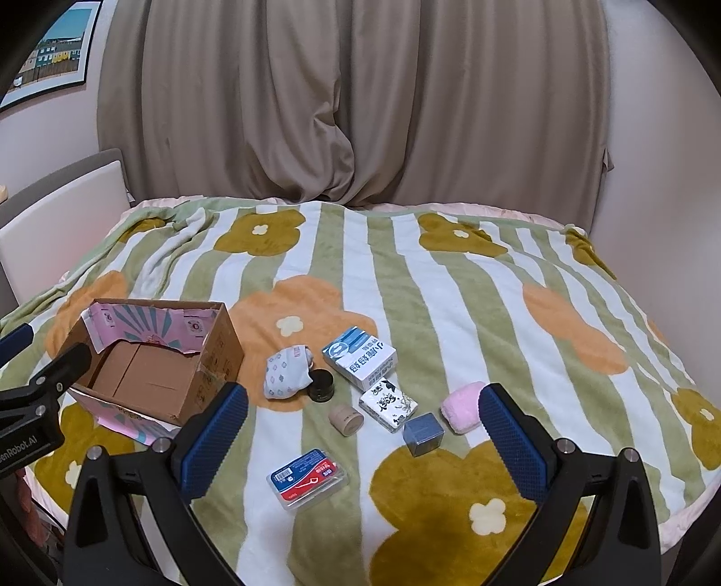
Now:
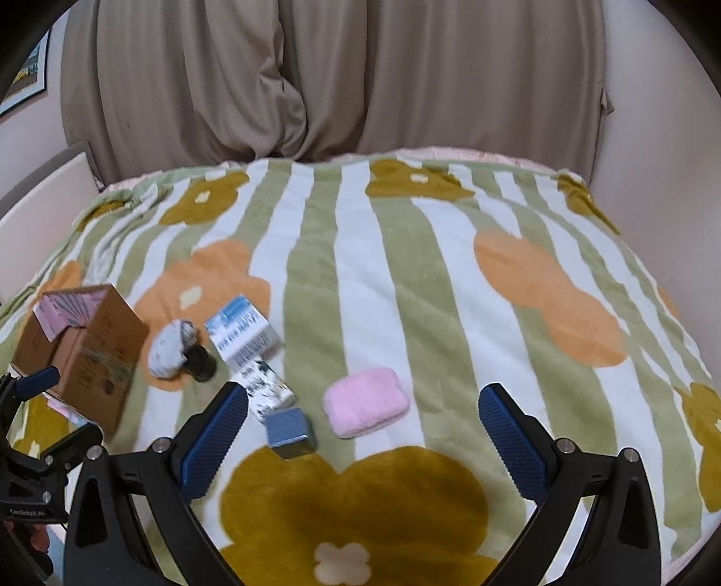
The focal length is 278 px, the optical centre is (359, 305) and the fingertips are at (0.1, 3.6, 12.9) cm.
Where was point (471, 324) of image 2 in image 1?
[527, 351]
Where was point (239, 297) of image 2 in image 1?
[355, 328]
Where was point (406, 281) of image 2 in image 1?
[481, 321]
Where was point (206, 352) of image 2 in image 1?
[331, 375]
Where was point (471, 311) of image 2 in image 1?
[526, 341]
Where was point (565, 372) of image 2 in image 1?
[590, 379]
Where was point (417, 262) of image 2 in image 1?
[487, 307]
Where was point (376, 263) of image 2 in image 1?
[458, 306]
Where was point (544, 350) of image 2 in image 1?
[575, 365]
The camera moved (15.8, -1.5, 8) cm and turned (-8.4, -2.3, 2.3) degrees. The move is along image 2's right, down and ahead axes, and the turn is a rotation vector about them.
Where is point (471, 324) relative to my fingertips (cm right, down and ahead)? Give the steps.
Match in image 1: (527, 351)
Lens distortion: too large to triangulate
Estimated depth ≈ 28.9 cm
Right of the camera ≈ 12.4 cm
Down from the camera ≈ 2.1 cm
From the fingertips = (right, down, depth) - fingertips = (12.4, 2.1, 28.9) - (0.1, 3.6, 12.9) = (12.3, -1.5, 16.0) cm
Would closing now pinch that exact spot? no
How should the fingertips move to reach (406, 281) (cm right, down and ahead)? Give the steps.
Match in image 1: (481, 321)
Lens distortion: too large to triangulate
Estimated depth ≈ 32.9 cm
Right of the camera = (x - centre x) · depth / focal length = (406 - 359) · 32.9 / 278 = 5.6 cm
Down from the camera = (y - centre y) · depth / focal length = (281 - 305) · 32.9 / 278 = -2.8 cm
From the fingertips = (right, down, depth) - fingertips = (5.6, -2.8, 32.9) - (0.1, 3.6, 12.9) = (5.5, -6.4, 20.0) cm
Would closing now pinch that exact spot? no
